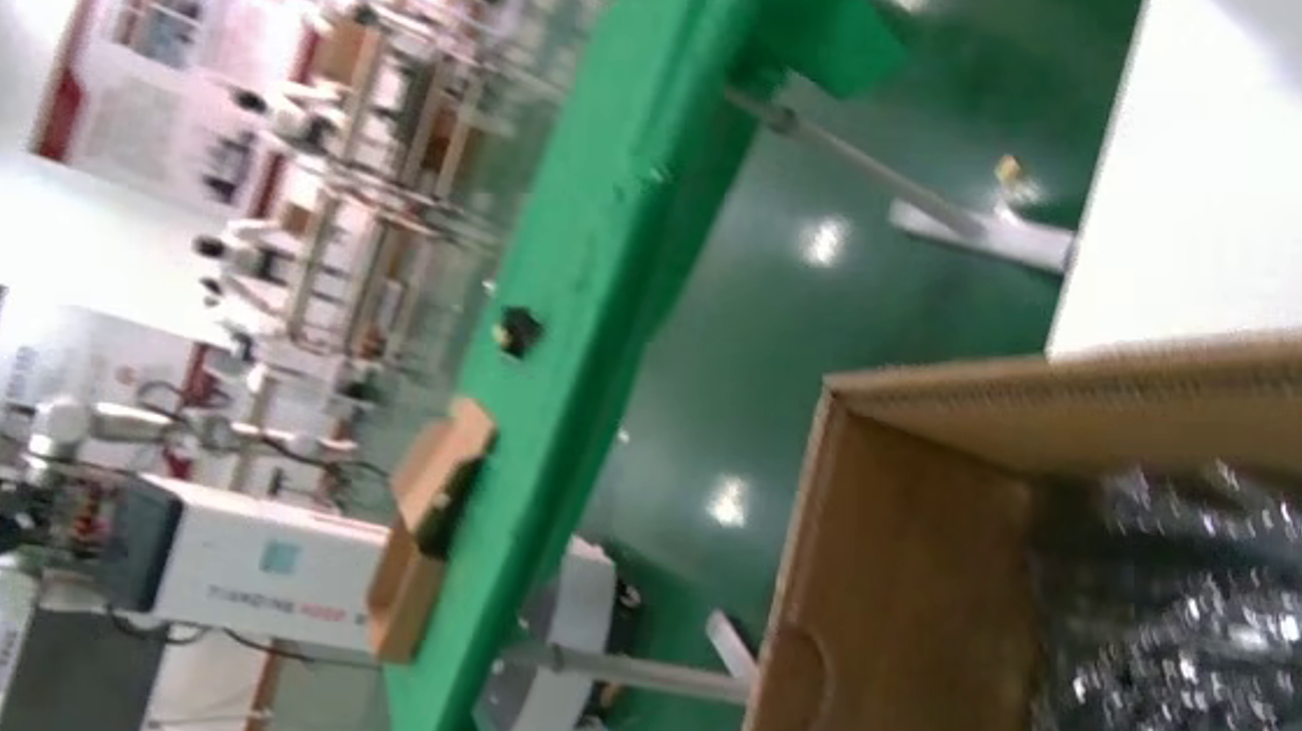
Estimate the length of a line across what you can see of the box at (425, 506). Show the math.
Real size ~ 42.6 cm
Edge pixels: (374, 653), (463, 398)
Apparent size = sqrt((463 - 374)**2 + (653 - 398)**2) = 270 px
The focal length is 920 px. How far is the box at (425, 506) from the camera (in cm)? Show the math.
Depth = focal length * real size / apparent size = 920 * 42.6 / 270 = 145.2 cm
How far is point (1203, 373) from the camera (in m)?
0.220
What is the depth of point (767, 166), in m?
2.423
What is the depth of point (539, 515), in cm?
117.4
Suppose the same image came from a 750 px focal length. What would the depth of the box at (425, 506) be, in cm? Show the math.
Depth = focal length * real size / apparent size = 750 * 42.6 / 270 = 118.3 cm
